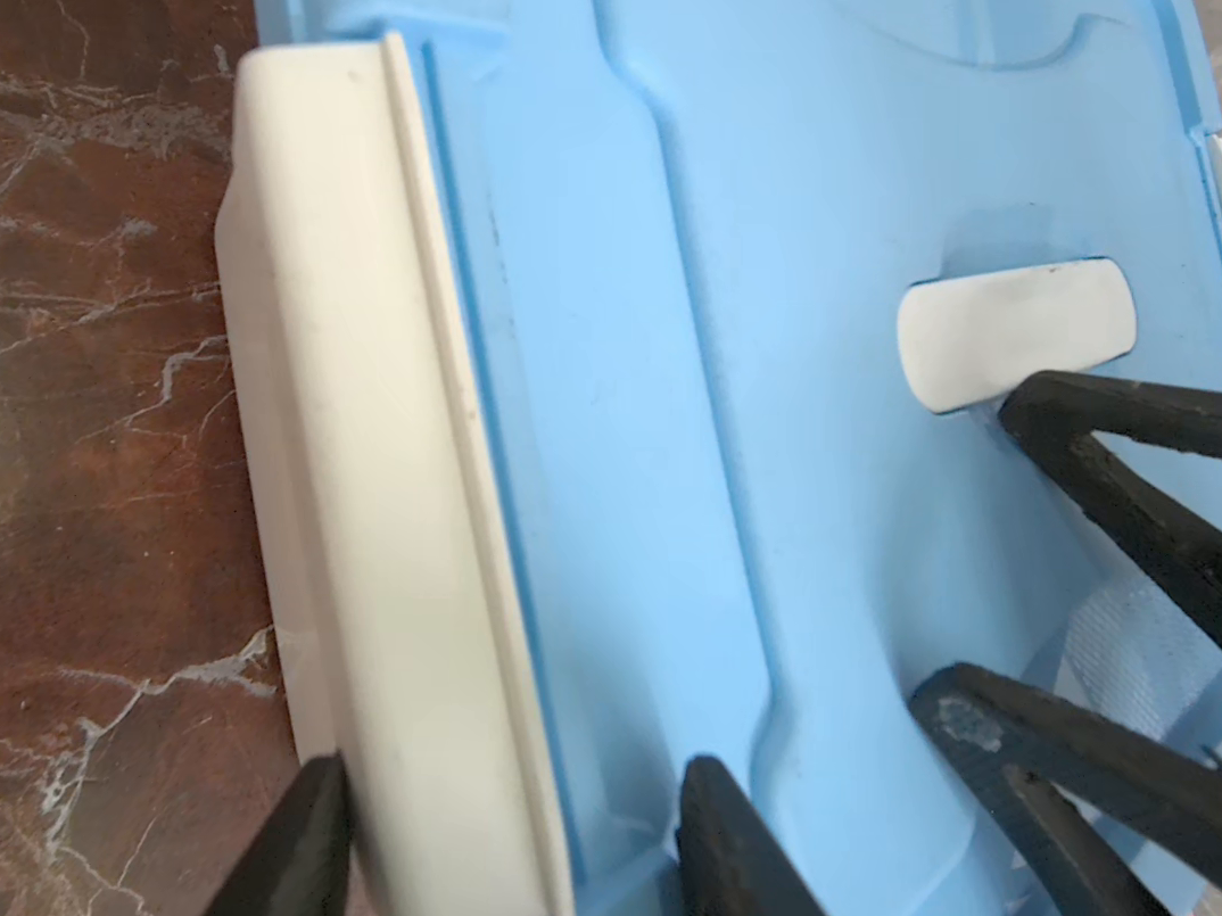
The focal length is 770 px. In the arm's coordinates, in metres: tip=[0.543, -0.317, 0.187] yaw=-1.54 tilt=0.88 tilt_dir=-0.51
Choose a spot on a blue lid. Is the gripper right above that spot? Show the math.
Blue lid: at (814, 58)
Where the gripper would land: (511, 808)
Gap right in the image ~ 0.056 m
Gap up in the image ~ 0.111 m
Image right, in the arm's axes = (cos(yaw), sin(yaw)) = (cos(-1.54), sin(-1.54)) = (0.031, -1.000)
Image up, in the arm's axes = (-sin(yaw), cos(yaw)) = (1.000, 0.031)
Move = gap right * image right + gap up * image up = 0.056 * (0.031, -1.000) + 0.111 * (1.000, 0.031) = (0.113, -0.053) m
Goal = tip + move = (0.543, -0.317) + (0.113, -0.053) = (0.656, -0.370) m
Distance to move = sqrt(0.113**2 + (-0.053)**2) = 0.125 m
Lined up (within 0.02 m)? 0.125 >= 0.02, so no
